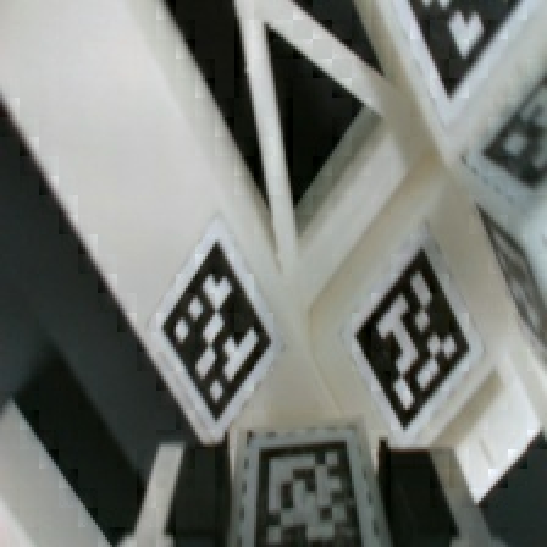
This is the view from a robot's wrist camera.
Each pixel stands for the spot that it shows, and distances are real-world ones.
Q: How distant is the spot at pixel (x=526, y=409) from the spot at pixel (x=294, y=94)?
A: 140 millimetres
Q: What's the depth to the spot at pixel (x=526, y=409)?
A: 186 millimetres
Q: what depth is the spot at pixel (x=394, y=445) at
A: 103 millimetres
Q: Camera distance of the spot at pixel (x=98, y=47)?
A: 87 millimetres
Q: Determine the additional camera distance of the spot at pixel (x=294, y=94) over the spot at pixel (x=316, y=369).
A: 84 millimetres
